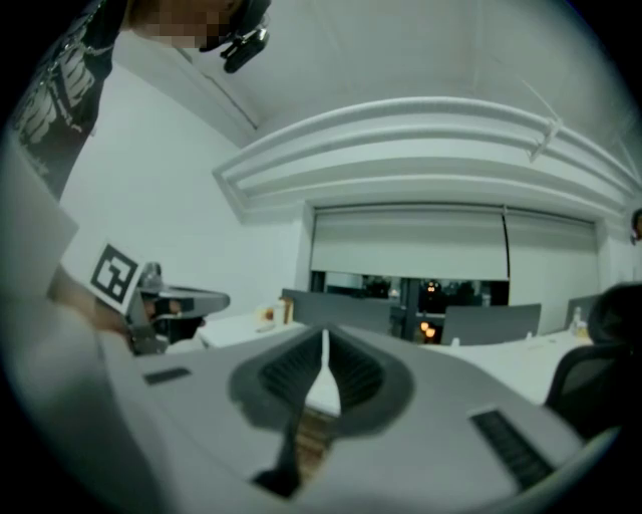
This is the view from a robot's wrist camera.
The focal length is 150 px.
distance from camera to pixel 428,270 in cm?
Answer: approximately 103.4 cm
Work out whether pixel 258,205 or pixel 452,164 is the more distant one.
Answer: pixel 258,205
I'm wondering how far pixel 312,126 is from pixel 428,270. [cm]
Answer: approximately 129.5 cm
